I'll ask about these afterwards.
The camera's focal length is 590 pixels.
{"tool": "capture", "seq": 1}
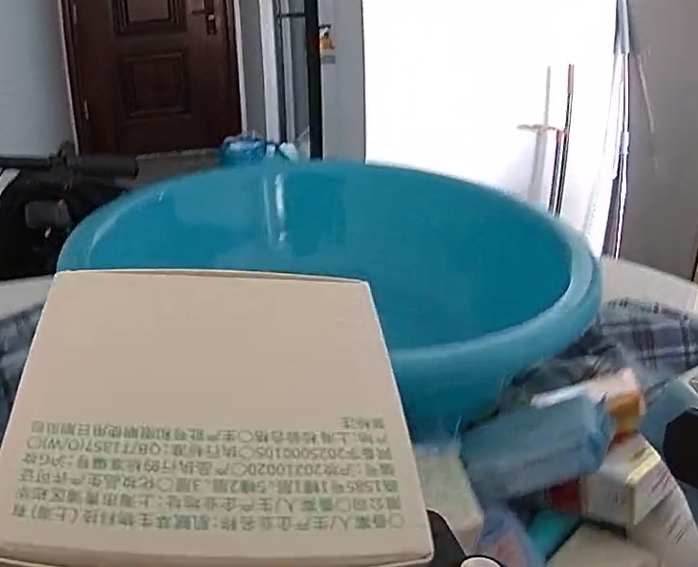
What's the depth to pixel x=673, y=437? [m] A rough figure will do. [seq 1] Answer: Around 0.14 metres.
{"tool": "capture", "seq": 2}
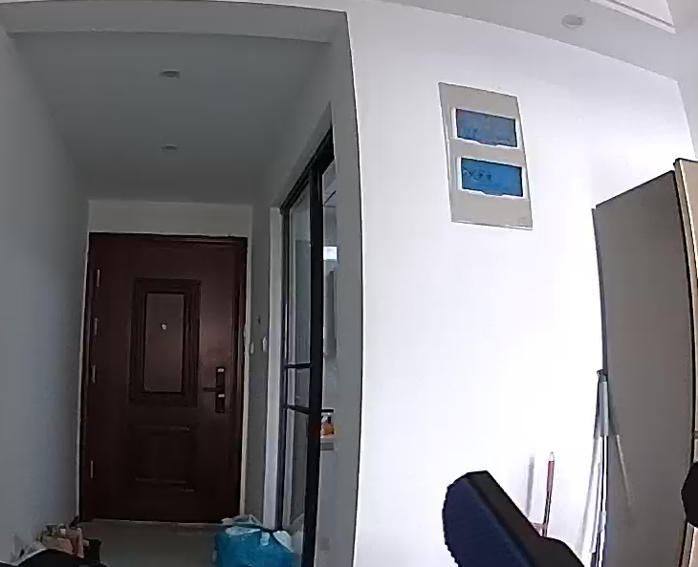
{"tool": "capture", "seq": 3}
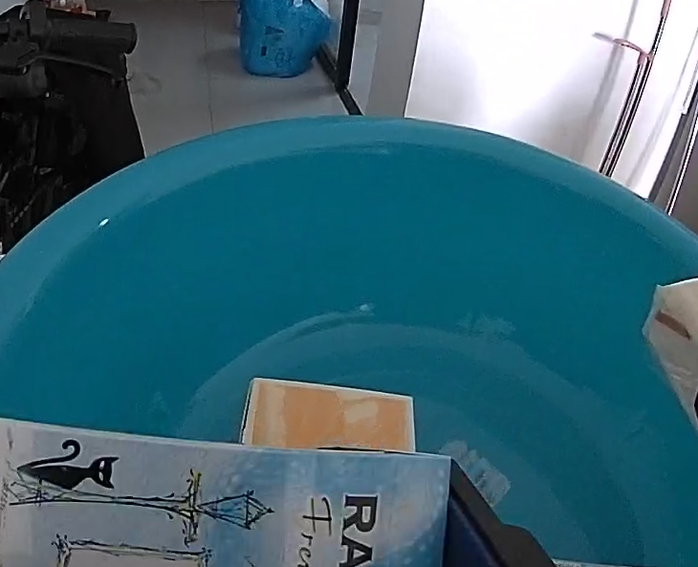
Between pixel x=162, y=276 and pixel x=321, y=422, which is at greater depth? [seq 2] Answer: Pixel x=162, y=276.
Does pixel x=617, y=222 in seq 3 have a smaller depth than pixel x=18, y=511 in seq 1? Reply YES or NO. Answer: NO.
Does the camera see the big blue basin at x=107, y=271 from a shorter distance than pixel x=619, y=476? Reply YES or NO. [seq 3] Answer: YES.
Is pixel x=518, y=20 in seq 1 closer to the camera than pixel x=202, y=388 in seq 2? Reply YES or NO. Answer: YES.
